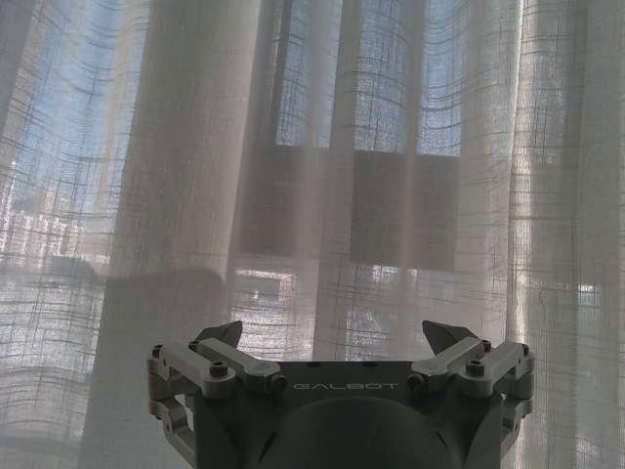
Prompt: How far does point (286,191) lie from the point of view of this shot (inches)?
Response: 13.8 in.

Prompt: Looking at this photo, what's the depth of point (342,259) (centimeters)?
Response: 33.4 cm.

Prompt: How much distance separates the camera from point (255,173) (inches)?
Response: 13.8 in.

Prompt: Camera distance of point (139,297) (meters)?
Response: 0.329 m.

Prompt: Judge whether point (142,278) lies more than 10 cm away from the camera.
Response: Yes.

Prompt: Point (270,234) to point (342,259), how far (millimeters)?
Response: 67 mm.

